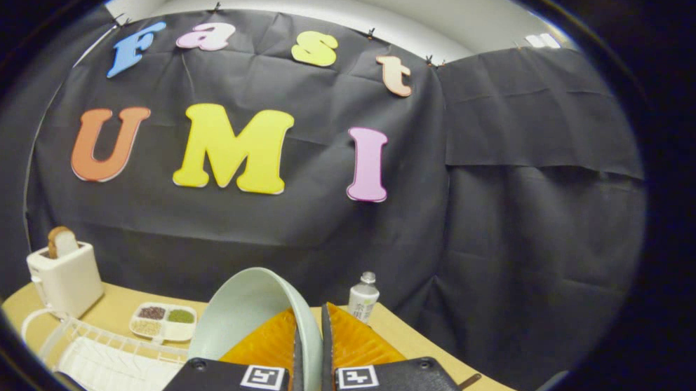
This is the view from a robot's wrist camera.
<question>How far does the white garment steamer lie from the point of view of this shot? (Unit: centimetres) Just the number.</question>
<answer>No white garment steamer in this image</answer>
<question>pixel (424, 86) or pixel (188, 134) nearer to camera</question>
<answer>pixel (188, 134)</answer>
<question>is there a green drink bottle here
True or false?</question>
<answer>False</answer>
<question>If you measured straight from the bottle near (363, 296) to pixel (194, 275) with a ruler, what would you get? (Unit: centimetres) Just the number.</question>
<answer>50.6</answer>
